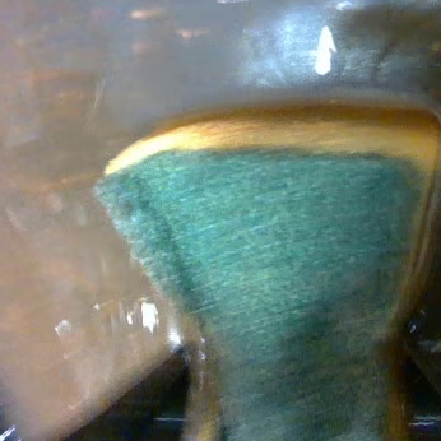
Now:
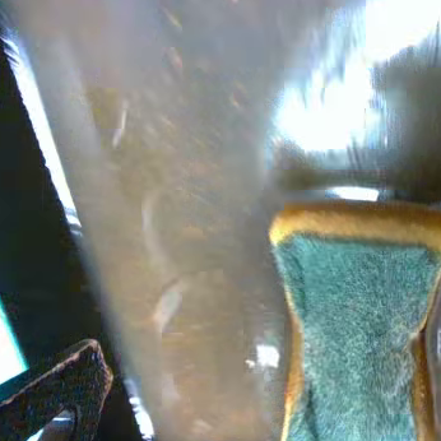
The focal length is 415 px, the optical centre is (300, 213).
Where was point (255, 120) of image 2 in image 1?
out of view
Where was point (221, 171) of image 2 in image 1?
[69, 74]
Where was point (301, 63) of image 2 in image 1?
out of view
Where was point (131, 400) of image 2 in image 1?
[6, 434]
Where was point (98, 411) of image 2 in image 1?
on the gripper
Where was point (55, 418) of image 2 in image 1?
on the gripper
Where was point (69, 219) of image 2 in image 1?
out of view
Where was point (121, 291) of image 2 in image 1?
out of view
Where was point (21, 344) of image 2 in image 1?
out of view
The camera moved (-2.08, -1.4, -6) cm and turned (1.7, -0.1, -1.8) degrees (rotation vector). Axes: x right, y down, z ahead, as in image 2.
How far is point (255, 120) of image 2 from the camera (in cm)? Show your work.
In image 1: out of view, so can't triangulate
Depth by eye ≈ 14.3 cm
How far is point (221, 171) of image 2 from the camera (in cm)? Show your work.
In image 1: (69, 74)
Lens distortion: small
Corrected for the turn = (69, 74) rotated by (-1.7, 0.1, 1.8) degrees = (76, 81)
Parallax in x = 76 − 221 = -145 px
Pixels from centre = 76 − 300 = -224 px
Depth = (focal length × move right − pixels from centre × move ahead) ÷ parallax = (415 × (-2.08) − (-224) × (-6)) ÷ (-145) = (-863.2 − 1344) ÷ (-145) = -2207.2 ÷ (-145) = 15.2 cm
